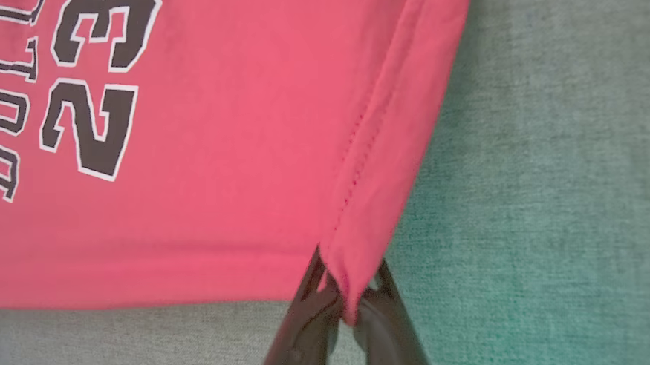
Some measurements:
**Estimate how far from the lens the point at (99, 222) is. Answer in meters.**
0.177 meters

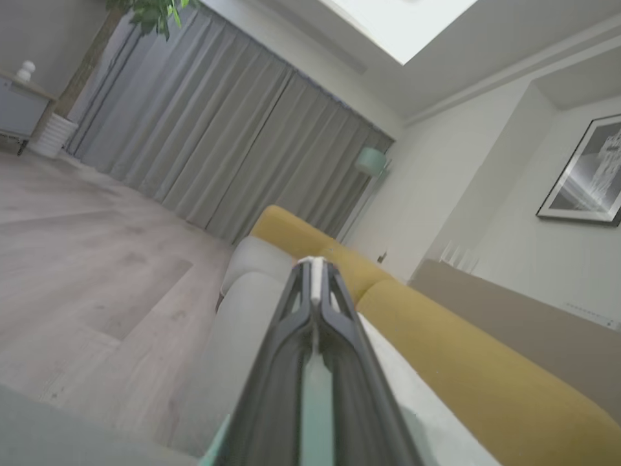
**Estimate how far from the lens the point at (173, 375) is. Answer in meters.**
1.054 meters

